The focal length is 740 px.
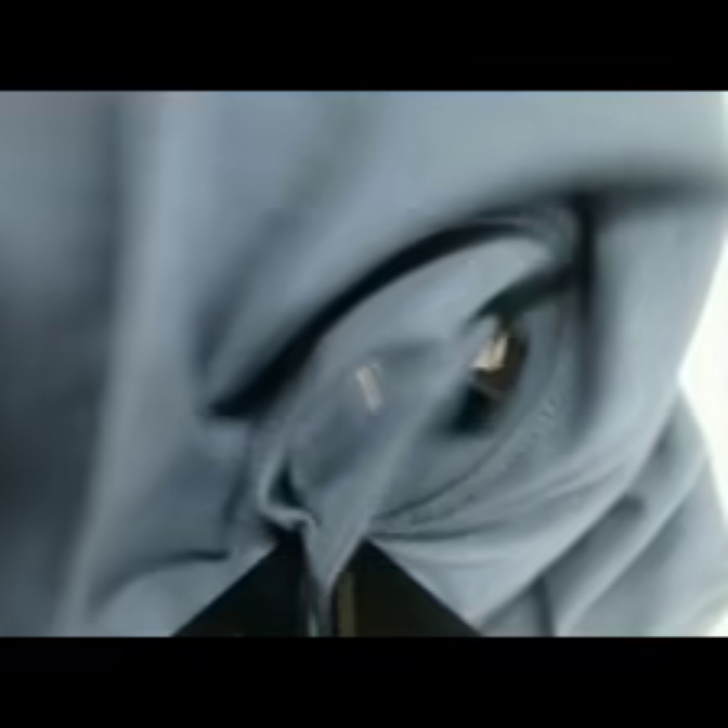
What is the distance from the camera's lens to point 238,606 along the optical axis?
0.464 ft

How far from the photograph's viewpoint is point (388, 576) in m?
0.159

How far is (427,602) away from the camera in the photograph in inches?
5.73
